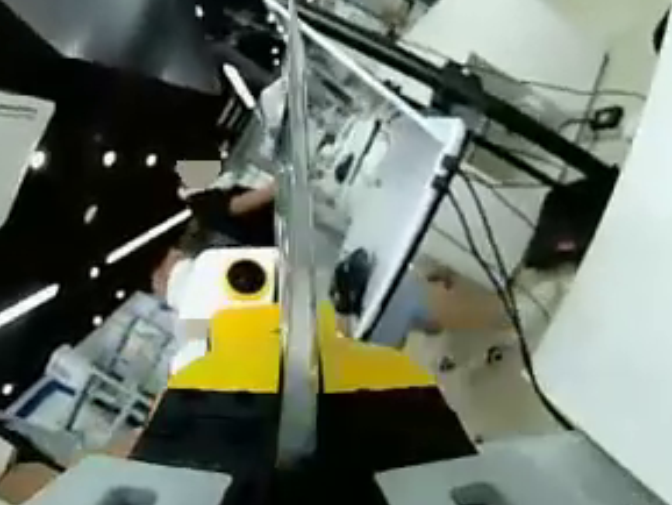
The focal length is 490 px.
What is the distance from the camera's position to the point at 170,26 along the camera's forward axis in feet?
1.82

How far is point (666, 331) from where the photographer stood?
332 mm

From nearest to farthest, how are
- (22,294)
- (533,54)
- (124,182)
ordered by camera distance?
(533,54), (22,294), (124,182)

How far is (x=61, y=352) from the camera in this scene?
4.84 metres

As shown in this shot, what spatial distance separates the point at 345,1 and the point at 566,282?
4.51 metres

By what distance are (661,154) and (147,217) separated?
5239 millimetres

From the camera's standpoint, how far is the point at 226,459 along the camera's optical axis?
7.2 cm

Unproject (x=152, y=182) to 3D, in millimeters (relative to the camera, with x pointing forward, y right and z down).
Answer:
(4886, -1924, -678)

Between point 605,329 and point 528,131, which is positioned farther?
point 528,131

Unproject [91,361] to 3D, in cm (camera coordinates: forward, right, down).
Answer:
(495.3, -263.7, 136.3)

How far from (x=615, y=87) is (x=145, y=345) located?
5110 millimetres

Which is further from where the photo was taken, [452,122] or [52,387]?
[52,387]

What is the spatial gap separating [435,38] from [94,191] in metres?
3.54

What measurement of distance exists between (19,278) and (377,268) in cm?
438.7

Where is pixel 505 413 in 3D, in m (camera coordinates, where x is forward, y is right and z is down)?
(1.546, 0.565, 0.570)

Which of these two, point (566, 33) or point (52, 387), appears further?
point (52, 387)

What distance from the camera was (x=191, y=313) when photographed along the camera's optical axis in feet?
0.85

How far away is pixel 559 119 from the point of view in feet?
6.32

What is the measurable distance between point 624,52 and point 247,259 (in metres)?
2.12

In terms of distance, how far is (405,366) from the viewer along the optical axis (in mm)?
100

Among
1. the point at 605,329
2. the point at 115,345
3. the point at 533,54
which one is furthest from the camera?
the point at 115,345

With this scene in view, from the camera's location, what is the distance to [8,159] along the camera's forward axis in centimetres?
233.2

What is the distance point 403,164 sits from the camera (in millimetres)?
660
